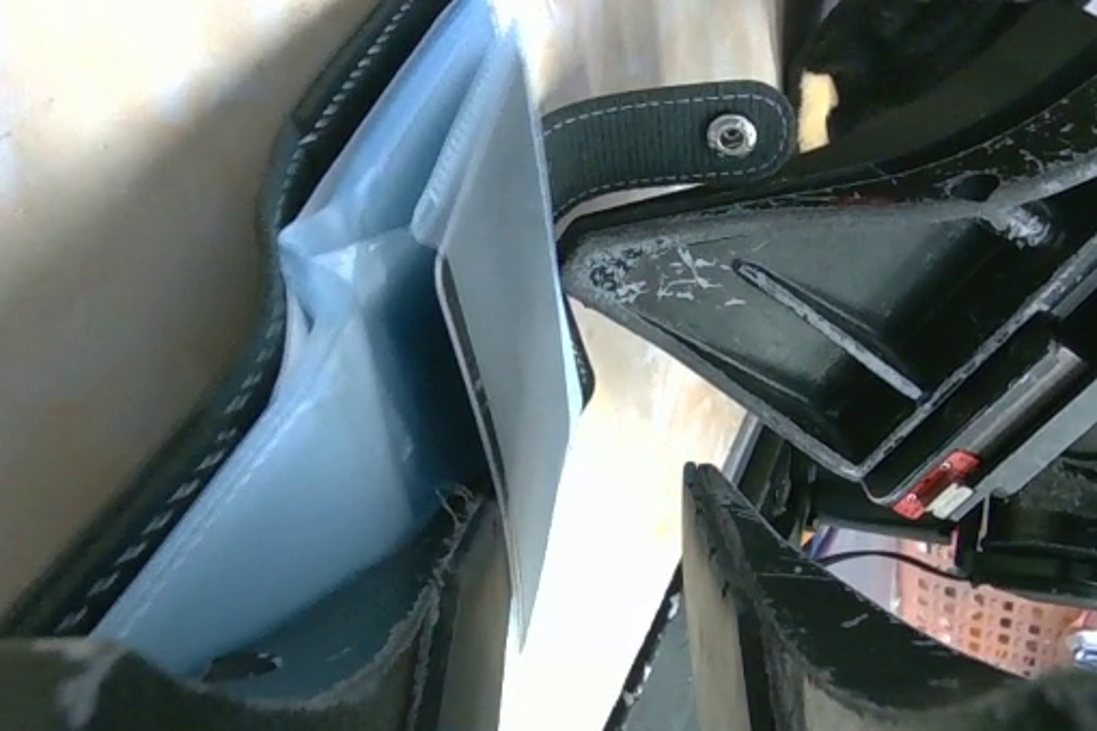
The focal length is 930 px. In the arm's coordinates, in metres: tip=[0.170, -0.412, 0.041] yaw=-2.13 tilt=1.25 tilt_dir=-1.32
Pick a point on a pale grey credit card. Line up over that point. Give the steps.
Pale grey credit card: at (511, 328)
Spot straight below the gripper: (434, 463)
Error right in the image ~ -0.014 m, ignoring height (the point only appears right of the landing spot because of the viewpoint)
Error up in the image ~ 0.026 m
Image right, in the arm's axes = (cos(yaw), sin(yaw)) = (cos(-2.13), sin(-2.13)) = (-0.531, -0.848)
Image up, in the arm's axes = (-sin(yaw), cos(yaw)) = (0.848, -0.531)
Move = error right * image right + error up * image up = -0.014 * (-0.531, -0.848) + 0.026 * (0.848, -0.531) = (0.029, -0.002) m
Goal = tip + move = (0.170, -0.412) + (0.029, -0.002) = (0.199, -0.414) m
Distance to move = sqrt(0.029**2 + (-0.002)**2) = 0.029 m
Already lined up (within 0.02 m)? 0.029 >= 0.02, so no
